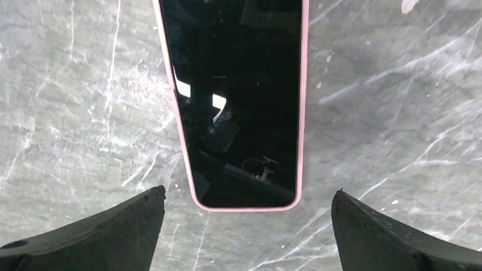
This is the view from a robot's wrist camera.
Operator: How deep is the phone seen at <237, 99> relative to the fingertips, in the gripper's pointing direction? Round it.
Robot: Looking down the gripper's axis, the fingertips are behind the phone seen at <237, 99> by 5 cm.
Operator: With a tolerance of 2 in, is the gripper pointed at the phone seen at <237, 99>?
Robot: Yep
